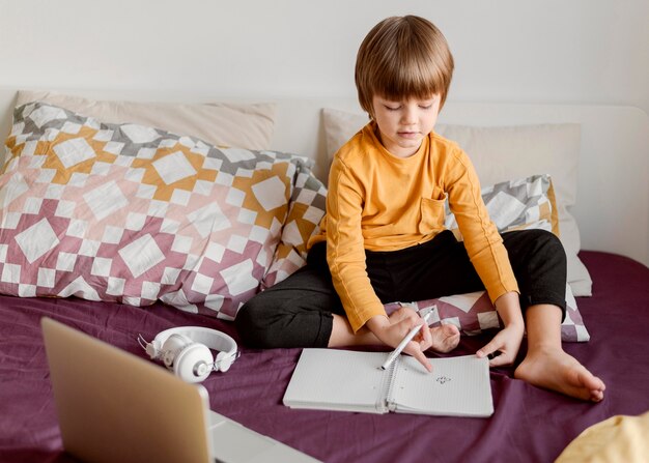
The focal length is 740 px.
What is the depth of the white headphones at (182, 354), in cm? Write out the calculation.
Endpoints: (140, 345), (237, 345)
True size: about 17.8 cm
Size in pixels = 237 - 140 = 97 px
Depth = focal length * true size / size in pixels = 740 * 17.8 / 97 = 135.8 cm
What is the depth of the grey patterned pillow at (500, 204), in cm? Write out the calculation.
Endpoints: (446, 209), (557, 204)
True size: about 26.0 cm
Size in pixels = sqrt((557 - 446)^2 + (209 - 204)^2) = 111 px
Depth = focal length * true size / size in pixels = 740 * 26.0 / 111 = 173.3 cm
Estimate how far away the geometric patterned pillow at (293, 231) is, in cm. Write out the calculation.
Endpoints: (302, 158), (267, 287)
True size: about 31.2 cm
Size in pixels = sqrt((302 - 267)^2 + (287 - 158)^2) = 134 px
Depth = focal length * true size / size in pixels = 740 * 31.2 / 134 = 172.3 cm
